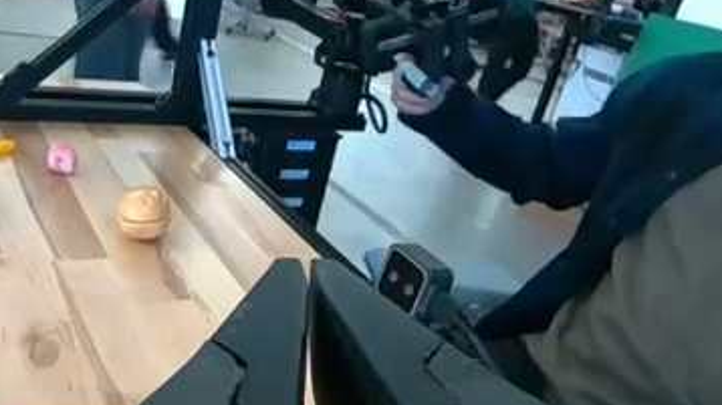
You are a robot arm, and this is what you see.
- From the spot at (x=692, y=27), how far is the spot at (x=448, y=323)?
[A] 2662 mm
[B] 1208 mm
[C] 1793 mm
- A
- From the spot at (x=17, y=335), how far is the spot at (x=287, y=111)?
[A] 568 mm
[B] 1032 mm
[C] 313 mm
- A
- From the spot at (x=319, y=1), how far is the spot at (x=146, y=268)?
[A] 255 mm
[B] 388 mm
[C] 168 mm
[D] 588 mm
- D
